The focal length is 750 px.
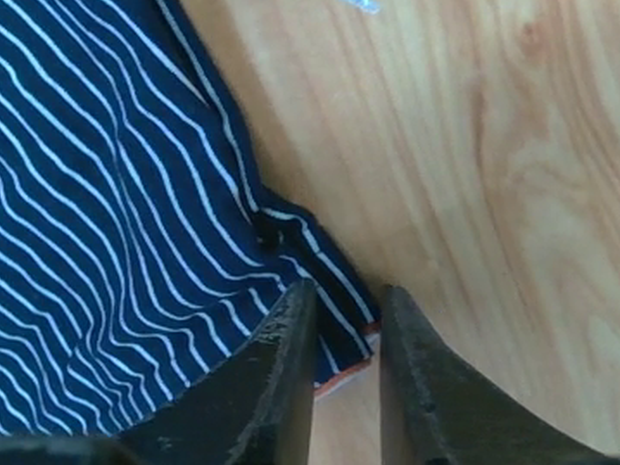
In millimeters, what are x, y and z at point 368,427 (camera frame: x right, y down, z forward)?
(14, 44, 170)

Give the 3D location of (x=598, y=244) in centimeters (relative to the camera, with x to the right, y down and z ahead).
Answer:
(5.2, 0.2, 13.1)

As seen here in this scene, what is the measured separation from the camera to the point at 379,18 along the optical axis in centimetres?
13.1

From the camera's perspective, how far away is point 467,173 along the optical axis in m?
0.136

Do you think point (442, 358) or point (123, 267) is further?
point (123, 267)

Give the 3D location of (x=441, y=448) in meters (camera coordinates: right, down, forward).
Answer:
(0.013, 0.021, 0.072)

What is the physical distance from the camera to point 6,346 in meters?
0.206

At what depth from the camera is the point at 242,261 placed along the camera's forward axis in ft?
0.518

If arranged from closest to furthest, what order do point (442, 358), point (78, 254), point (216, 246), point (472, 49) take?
point (442, 358) < point (472, 49) < point (216, 246) < point (78, 254)

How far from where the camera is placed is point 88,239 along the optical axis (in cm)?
17.6

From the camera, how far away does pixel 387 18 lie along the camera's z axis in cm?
13.0

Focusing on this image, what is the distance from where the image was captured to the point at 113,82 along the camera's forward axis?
15.4cm

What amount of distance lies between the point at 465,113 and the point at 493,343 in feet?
0.155

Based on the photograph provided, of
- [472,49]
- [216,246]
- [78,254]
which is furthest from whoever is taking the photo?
[78,254]

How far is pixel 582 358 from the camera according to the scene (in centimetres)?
14.1

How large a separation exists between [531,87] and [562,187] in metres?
0.019

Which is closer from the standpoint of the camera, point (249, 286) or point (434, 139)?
point (434, 139)

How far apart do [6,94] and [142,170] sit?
0.036m

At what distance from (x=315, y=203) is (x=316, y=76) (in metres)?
0.026

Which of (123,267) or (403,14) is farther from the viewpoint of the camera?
(123,267)

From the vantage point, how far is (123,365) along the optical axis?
189 mm

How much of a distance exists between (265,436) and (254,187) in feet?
0.263

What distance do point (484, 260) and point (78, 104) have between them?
9.1cm
